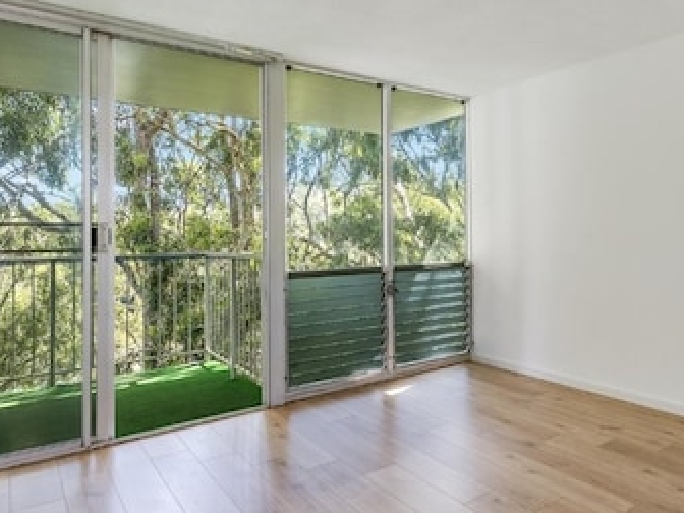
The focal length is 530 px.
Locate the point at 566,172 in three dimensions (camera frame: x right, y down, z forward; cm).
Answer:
(167, -63, 362)

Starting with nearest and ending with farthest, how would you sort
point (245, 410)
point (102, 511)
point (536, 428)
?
1. point (102, 511)
2. point (536, 428)
3. point (245, 410)

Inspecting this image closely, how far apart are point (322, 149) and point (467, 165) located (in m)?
1.38

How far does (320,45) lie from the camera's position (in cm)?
338

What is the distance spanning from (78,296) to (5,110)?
3.29 feet

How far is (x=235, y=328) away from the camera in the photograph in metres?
4.50

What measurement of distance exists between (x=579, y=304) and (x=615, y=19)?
192 cm

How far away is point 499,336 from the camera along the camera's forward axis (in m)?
4.30

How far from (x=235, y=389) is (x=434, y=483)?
2104mm

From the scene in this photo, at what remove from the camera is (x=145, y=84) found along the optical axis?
3.57m

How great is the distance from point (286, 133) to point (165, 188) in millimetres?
839

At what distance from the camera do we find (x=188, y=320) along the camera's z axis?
4656 mm

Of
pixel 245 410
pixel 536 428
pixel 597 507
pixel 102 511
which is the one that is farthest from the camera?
pixel 245 410

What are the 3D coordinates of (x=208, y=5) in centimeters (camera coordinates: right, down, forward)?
(-64, -129, 285)

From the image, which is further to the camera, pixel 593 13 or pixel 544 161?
pixel 544 161

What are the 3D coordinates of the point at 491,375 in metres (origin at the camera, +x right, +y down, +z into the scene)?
(1.21, 0.95, 4.04)

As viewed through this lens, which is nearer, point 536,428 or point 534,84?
point 536,428

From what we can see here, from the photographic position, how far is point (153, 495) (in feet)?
8.29

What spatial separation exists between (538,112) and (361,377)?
2.45 metres

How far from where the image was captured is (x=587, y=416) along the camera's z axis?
303 centimetres

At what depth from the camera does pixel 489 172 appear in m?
4.33

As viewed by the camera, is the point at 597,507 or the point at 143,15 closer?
the point at 597,507

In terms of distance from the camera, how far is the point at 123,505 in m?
2.46
